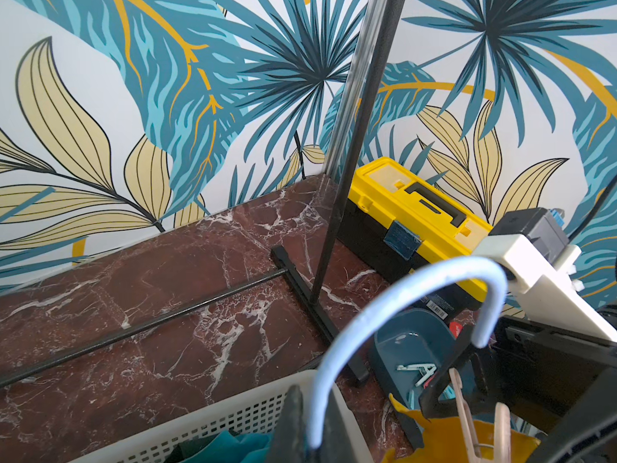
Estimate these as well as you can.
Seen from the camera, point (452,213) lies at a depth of 60.5cm.
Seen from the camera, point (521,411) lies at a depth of 21.8cm.
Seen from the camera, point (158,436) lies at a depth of 30.6cm.
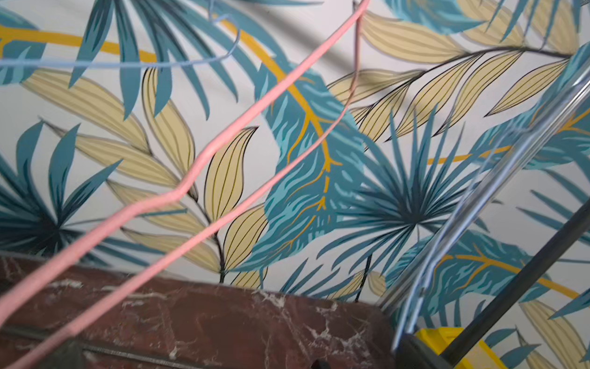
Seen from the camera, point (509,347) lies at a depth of 78.7cm.
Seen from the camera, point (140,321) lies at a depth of 50.8cm.
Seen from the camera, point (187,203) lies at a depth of 57.0cm.
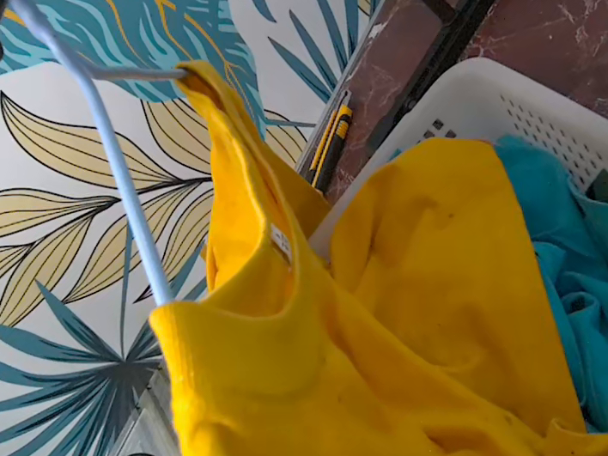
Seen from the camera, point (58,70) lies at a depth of 67.6cm.
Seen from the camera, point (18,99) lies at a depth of 66.1cm.
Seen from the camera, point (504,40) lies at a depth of 56.2cm.
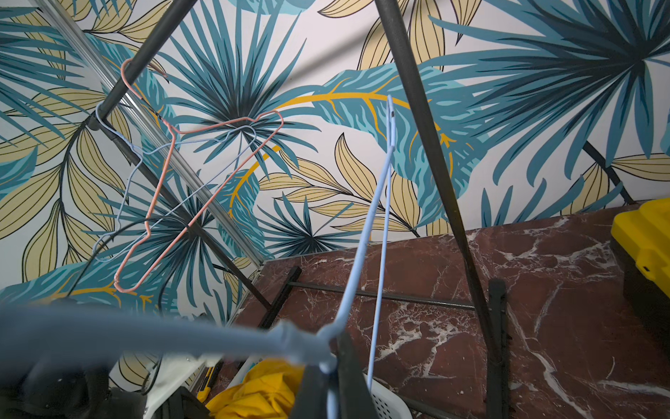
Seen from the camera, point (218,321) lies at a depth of 85.4cm.
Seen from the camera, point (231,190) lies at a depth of 85.0cm.
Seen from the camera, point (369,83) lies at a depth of 53.6cm.
